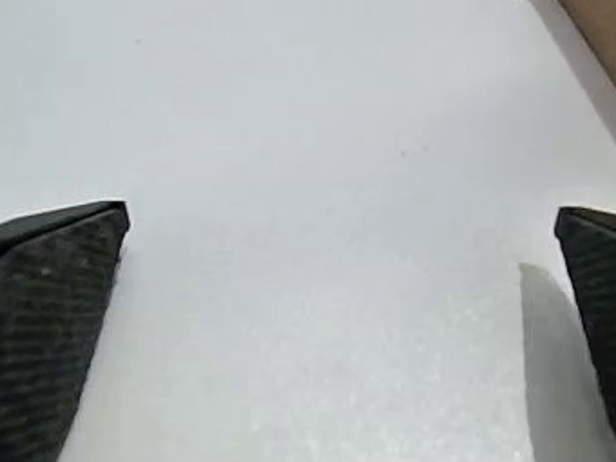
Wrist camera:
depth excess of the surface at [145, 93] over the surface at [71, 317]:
6cm.
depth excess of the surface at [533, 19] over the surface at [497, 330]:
7cm.
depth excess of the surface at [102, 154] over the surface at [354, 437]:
4cm.
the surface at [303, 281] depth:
10cm.
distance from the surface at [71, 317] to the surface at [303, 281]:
4cm.
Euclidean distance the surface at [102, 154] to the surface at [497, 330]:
9cm.
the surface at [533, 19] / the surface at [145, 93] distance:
12cm.
